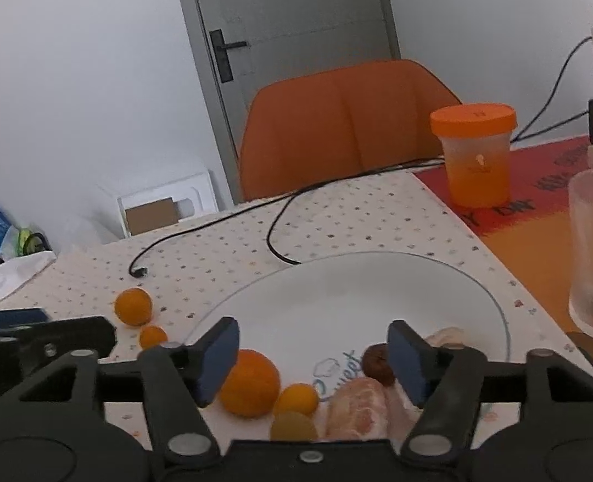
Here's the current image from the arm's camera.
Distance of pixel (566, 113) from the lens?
755 millimeters
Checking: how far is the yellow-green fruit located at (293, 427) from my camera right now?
199 millimeters
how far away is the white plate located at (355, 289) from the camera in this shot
314 millimeters
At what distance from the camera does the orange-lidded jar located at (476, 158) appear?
407 millimeters
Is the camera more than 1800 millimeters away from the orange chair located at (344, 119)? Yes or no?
no
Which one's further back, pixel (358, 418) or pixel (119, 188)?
pixel (119, 188)
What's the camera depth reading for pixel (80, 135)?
1652 millimeters
